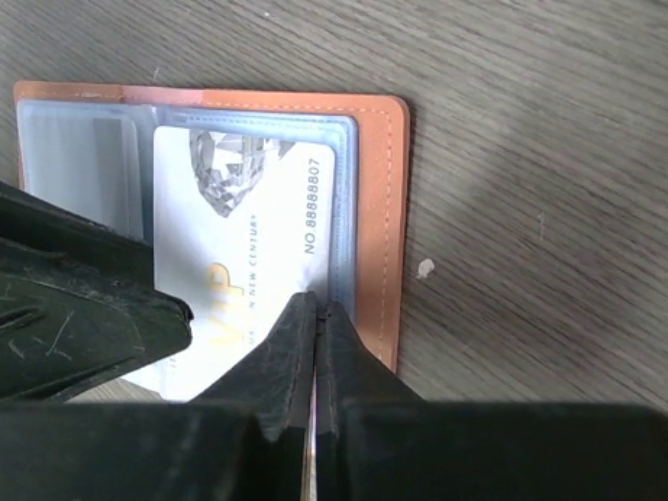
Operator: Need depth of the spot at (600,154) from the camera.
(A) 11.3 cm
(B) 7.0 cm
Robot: (A) 11.3 cm
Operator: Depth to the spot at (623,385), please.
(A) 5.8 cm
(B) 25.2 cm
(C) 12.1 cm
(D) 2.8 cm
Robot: (C) 12.1 cm
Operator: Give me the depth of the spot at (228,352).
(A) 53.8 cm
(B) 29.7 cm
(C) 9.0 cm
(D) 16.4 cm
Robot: (D) 16.4 cm
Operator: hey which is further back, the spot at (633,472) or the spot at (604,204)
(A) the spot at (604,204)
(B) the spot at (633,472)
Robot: (A) the spot at (604,204)
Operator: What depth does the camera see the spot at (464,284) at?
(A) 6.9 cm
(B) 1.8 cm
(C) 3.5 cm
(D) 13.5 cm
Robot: (D) 13.5 cm
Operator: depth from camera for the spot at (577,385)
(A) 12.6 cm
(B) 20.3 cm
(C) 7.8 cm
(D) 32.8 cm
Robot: (A) 12.6 cm
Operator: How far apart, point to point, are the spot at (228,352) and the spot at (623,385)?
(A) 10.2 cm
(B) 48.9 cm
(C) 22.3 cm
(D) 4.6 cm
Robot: (A) 10.2 cm
